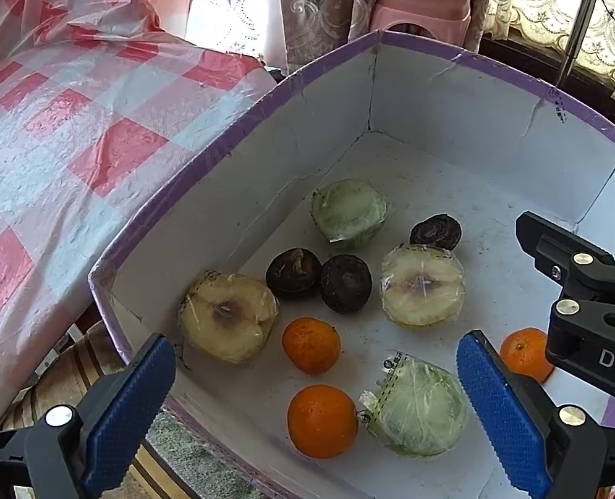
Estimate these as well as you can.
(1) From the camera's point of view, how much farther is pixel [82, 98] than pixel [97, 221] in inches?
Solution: 2.8
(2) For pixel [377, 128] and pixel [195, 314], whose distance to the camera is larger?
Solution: pixel [377, 128]
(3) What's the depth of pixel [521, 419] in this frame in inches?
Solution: 2.7
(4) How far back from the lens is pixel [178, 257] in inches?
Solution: 8.9
